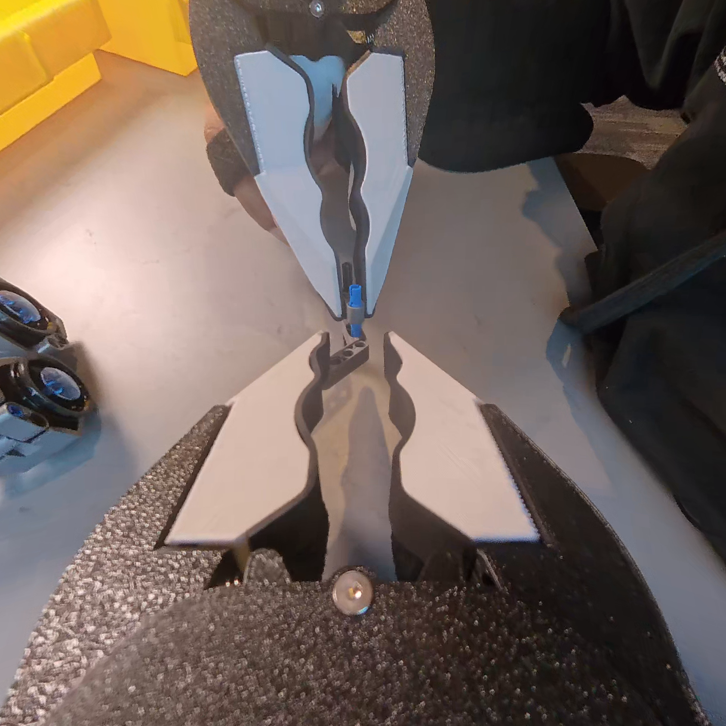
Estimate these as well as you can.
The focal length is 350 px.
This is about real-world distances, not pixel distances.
pixel <76, 638> ↔ pixel <181, 499> distance:
2.4 cm
depth diff pixel <570, 4> - pixel <181, 499>:
15.3 cm
distance from camera to pixel <296, 319>:
19.8 cm
pixel <542, 300> z-depth:
22.4 cm
pixel <293, 77>-pixel <76, 638> closer to camera:
pixel <76, 638>
pixel <371, 439> distance from pixel <296, 319>:
8.0 cm
